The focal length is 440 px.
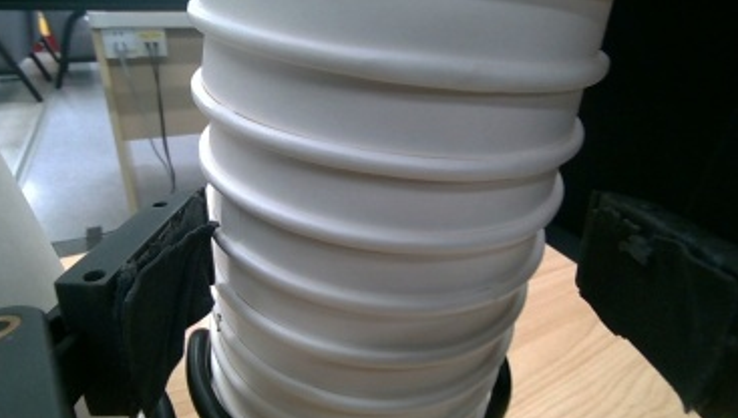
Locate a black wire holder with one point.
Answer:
(200,386)

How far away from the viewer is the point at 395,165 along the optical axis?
0.061m

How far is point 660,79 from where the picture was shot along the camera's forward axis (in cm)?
93.5

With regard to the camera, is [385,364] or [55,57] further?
[55,57]

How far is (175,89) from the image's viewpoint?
1.366m

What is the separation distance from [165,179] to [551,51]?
1.766m

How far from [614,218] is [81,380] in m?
0.099

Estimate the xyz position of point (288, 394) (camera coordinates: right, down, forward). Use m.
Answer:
(-0.016, 0.037, 0.086)

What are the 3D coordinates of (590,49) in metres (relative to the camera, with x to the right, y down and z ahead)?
(0.033, -0.024, 0.066)

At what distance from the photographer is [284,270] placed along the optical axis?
2.91 inches

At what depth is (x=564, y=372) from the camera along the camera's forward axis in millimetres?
304

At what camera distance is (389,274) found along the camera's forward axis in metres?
0.070

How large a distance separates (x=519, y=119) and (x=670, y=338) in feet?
0.165

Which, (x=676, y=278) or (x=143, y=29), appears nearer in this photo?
(x=676, y=278)

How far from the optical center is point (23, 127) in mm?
2239

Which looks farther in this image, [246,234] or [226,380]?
[226,380]

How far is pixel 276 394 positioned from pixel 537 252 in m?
0.060

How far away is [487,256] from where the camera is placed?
0.074 m
